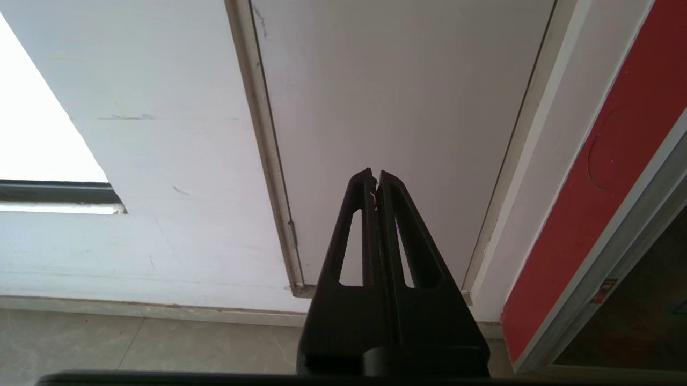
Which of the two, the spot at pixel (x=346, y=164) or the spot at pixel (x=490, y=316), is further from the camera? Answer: the spot at pixel (x=490, y=316)
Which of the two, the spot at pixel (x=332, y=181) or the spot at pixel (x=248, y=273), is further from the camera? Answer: the spot at pixel (x=248, y=273)
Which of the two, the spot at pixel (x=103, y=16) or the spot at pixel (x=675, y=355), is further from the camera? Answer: the spot at pixel (x=675, y=355)
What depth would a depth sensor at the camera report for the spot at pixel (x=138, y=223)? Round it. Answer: 96cm
